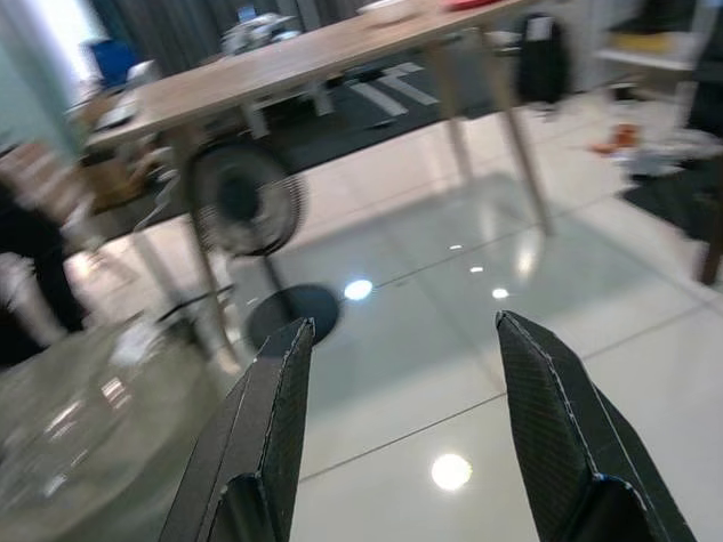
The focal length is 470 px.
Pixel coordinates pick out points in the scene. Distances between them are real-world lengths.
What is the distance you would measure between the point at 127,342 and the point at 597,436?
3.197ft

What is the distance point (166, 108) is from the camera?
0.993 meters

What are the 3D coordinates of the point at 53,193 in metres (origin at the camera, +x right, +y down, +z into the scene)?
(-0.859, -0.217, 1.296)

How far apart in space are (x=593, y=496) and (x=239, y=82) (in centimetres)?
110.9

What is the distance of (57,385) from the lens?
0.840 m

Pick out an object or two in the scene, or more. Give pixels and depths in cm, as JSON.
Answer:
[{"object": "black standing fan", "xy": [244, 210], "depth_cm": 112.6}]

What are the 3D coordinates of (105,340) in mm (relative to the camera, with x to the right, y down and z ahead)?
(-496, 135, 904)

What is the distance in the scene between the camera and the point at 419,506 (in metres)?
0.841

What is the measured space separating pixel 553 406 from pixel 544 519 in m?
0.022

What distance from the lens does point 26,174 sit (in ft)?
4.090

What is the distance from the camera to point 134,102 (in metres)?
1.198

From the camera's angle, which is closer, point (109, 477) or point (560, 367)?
point (560, 367)

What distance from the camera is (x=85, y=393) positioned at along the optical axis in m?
0.817

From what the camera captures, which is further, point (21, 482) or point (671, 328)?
point (671, 328)

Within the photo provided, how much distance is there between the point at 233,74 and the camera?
1141 mm

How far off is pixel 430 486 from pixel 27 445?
26.73 inches

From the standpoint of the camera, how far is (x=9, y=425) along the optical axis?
773 millimetres

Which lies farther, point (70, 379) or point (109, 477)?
point (70, 379)
